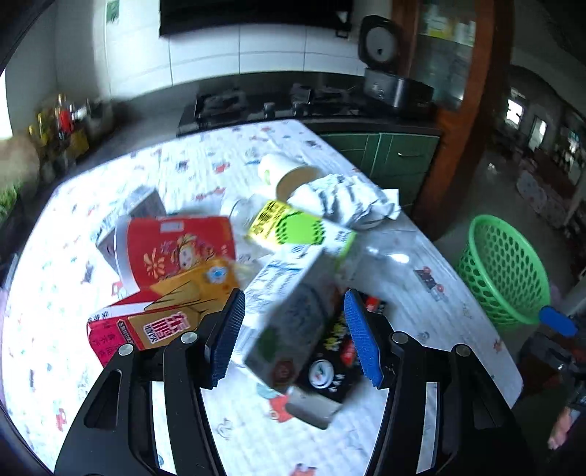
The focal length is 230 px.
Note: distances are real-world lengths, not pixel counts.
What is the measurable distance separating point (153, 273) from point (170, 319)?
0.192ft

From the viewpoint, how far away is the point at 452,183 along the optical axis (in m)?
0.935

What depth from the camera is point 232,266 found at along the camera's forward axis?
17.1cm

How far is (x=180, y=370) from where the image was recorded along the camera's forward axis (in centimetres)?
5.5

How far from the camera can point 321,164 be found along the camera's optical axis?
41.5cm

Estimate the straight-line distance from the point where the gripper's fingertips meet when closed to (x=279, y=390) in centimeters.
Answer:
7.9

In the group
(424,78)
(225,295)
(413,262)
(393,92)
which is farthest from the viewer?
(424,78)

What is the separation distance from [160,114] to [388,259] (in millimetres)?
1043

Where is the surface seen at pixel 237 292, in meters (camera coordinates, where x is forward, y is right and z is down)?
(0.109, -0.029, 0.028)

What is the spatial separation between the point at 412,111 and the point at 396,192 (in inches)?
31.42

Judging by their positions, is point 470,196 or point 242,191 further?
point 470,196

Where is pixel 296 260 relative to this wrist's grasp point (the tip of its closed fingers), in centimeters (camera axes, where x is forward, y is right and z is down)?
(3.9, 0.1, -1.7)

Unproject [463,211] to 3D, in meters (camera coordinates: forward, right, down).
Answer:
(1.653, 1.555, -0.231)

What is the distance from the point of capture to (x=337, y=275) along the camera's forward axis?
19.5 centimetres

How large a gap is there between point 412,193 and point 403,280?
1021 millimetres

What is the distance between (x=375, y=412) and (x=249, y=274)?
0.165 metres

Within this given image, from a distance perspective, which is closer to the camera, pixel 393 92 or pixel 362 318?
pixel 362 318

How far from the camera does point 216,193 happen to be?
0.338 m

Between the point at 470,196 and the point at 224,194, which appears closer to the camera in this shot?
the point at 224,194

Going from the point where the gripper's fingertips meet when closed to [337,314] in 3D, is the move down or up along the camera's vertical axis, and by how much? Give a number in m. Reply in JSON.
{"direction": "down", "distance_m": 0.035}

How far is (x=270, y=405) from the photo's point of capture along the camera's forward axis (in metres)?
0.149

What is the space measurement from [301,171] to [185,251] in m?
0.170

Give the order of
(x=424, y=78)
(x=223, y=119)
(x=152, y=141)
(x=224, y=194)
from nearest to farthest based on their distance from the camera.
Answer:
(x=224, y=194) < (x=152, y=141) < (x=223, y=119) < (x=424, y=78)

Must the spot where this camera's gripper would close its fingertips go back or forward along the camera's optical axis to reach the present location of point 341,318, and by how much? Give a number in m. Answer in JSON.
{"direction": "forward", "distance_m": 0.059}

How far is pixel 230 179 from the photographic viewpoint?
0.366m

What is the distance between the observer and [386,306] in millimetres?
218

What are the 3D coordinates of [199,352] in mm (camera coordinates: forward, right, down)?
(69, -35, 42)
